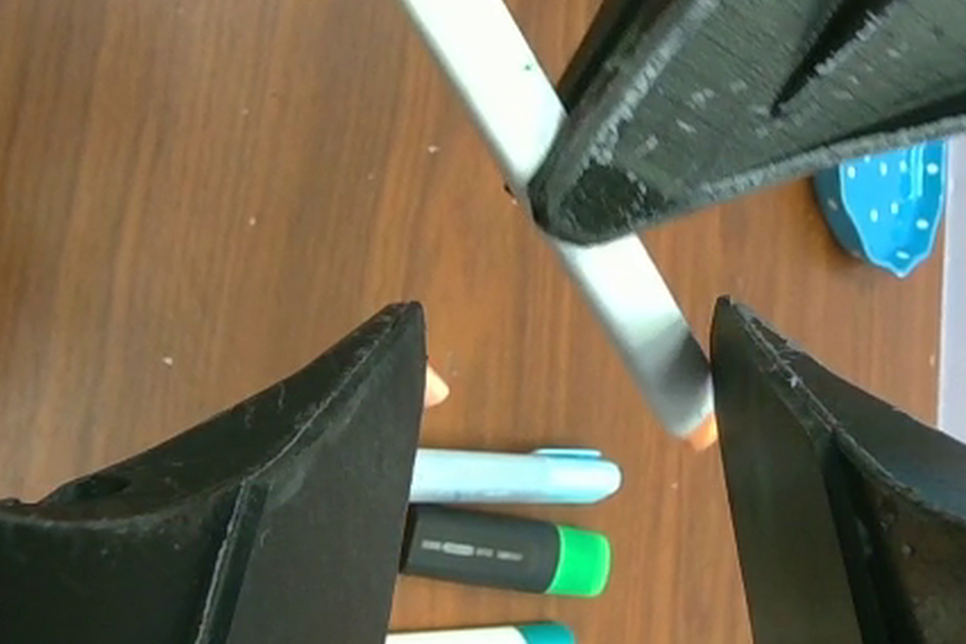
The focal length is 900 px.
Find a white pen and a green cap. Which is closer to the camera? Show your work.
White pen: at (452, 1), depth ≈ 11.5 cm
Green cap: at (583, 568), depth ≈ 36.5 cm
Comparison: 11.5 < 36.5
Closer to the camera: white pen
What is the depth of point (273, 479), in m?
0.08
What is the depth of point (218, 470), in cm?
7.8
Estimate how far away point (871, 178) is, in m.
0.61
